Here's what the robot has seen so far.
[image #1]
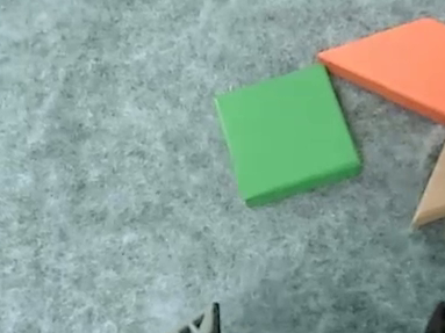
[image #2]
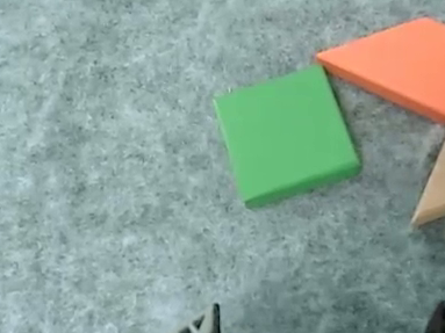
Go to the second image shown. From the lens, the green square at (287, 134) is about six inches away.
